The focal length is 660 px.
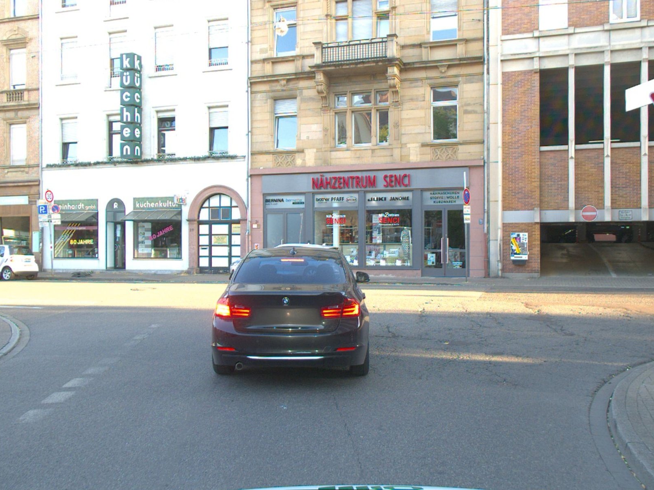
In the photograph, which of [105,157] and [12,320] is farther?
[105,157]

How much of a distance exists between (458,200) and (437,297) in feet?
38.8

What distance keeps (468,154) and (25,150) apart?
2300 centimetres

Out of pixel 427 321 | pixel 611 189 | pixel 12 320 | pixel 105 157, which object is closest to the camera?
pixel 427 321

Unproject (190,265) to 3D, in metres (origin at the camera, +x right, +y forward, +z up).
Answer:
(-6.48, 31.38, -0.92)

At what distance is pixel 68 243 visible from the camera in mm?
34486

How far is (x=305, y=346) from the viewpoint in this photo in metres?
6.75

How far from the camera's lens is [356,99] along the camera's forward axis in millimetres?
30650

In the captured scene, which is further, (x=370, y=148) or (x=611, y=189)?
(x=370, y=148)

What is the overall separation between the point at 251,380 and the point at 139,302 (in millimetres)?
10396

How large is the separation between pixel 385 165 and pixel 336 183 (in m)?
2.35

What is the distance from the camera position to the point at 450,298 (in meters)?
16.3

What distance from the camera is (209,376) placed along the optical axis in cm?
735

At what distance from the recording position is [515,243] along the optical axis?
2626 cm

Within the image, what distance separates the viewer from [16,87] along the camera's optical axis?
1383 inches

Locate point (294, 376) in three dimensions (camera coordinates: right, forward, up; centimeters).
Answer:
(-36, 736, -140)

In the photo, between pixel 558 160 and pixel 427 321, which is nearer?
pixel 427 321

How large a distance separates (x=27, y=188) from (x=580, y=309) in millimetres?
29686

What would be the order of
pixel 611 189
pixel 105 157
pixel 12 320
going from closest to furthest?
pixel 12 320 < pixel 611 189 < pixel 105 157

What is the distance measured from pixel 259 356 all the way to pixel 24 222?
120 ft

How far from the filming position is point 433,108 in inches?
1098

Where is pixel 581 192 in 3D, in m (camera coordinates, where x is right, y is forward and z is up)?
(10.07, 25.92, 1.99)

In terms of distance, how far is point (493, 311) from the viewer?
13306 millimetres
